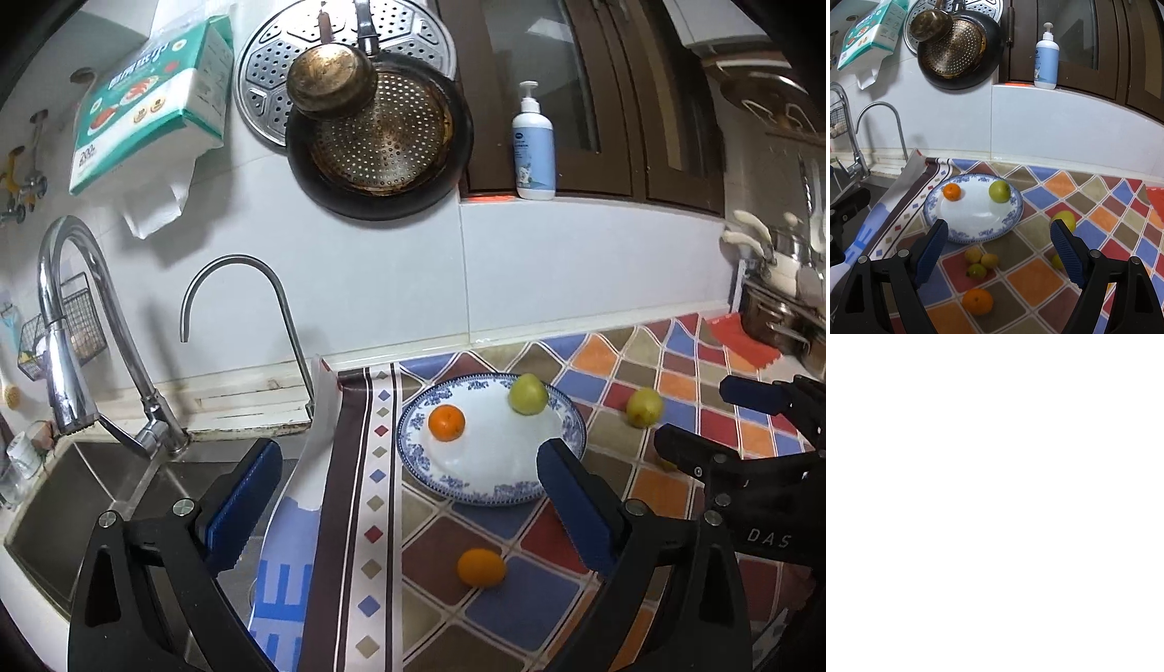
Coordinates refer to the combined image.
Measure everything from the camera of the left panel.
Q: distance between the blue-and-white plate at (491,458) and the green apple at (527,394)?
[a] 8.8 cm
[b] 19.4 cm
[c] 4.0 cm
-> a
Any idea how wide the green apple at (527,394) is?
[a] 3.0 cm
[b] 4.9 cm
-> b
